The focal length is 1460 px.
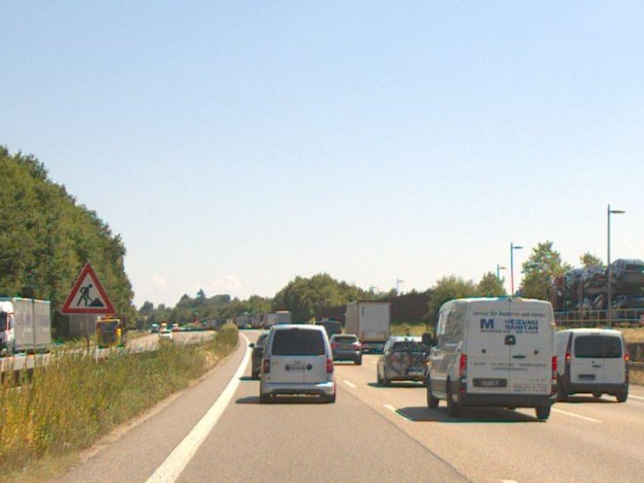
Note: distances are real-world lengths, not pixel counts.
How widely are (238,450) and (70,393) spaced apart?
3.16 m

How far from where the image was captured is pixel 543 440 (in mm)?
22421

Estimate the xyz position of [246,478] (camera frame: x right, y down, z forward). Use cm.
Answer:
(-83, 247, 1587)

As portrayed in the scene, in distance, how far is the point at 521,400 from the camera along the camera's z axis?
2712 centimetres

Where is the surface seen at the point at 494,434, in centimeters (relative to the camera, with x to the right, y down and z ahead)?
(282, 301, 2374)

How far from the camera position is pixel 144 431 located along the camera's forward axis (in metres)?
23.8

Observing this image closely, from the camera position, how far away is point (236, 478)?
51.9 ft

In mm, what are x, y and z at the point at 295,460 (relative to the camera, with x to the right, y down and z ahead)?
(-333, 2639, 18277)

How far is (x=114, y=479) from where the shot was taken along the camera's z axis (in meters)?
15.5

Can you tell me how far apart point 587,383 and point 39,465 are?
21739mm

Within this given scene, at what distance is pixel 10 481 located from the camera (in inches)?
582

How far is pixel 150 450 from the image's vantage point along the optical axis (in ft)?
65.0

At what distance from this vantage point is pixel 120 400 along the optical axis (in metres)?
26.5

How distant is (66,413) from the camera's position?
2036 centimetres
